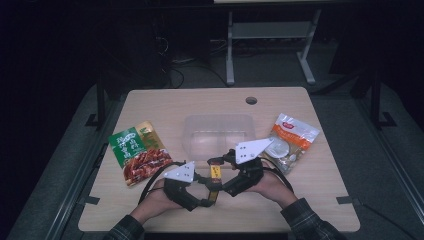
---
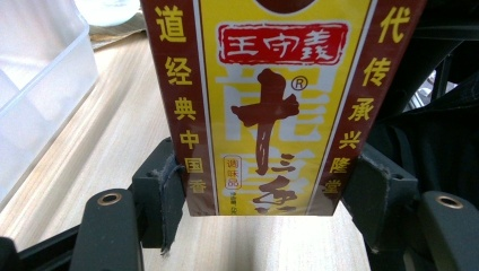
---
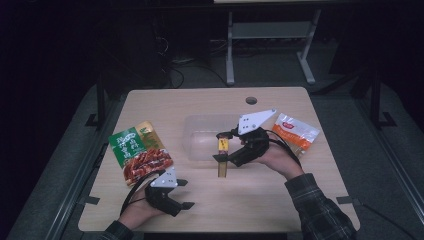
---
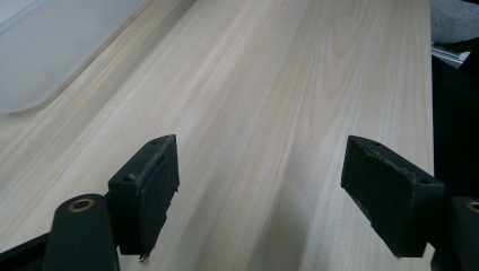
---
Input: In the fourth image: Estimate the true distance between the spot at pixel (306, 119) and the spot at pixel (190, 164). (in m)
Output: 0.076
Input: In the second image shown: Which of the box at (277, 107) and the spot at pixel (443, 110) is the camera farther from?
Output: spot at pixel (443, 110)
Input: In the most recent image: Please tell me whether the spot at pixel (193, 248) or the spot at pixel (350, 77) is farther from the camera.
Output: spot at pixel (350, 77)
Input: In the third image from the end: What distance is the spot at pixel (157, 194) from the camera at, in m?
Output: 0.068
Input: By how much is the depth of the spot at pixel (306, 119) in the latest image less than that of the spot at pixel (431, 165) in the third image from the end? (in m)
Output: 0.116
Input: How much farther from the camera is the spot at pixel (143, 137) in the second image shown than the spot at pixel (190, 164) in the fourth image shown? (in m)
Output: 0.058
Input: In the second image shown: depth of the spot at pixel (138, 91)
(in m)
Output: 0.225
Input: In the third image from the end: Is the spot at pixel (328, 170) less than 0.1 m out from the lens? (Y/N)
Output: Y.
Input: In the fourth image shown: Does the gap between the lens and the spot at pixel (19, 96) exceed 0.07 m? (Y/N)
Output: Y.
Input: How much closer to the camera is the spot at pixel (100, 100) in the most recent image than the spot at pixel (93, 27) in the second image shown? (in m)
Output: 0.125
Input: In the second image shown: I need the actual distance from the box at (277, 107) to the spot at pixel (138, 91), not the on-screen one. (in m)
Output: 0.194
